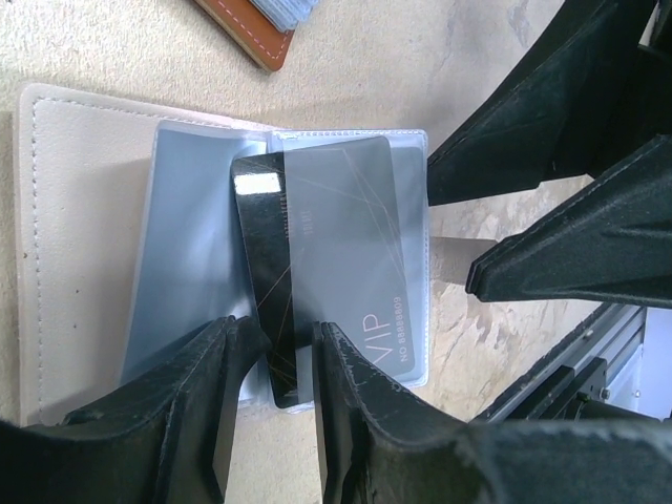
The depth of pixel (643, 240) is 5.3 inches.
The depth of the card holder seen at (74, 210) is 4.4 inches.
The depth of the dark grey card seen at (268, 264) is 5.7 inches.
